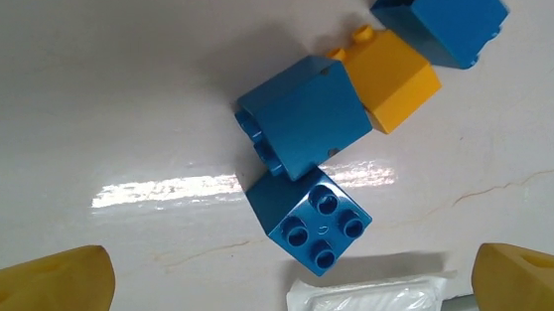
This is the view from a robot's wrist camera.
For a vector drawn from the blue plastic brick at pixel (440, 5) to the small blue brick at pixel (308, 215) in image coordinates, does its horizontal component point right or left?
left
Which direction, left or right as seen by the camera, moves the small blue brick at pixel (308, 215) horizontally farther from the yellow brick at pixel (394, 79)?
left
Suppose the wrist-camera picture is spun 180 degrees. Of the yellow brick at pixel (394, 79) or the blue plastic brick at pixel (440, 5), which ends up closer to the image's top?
the yellow brick
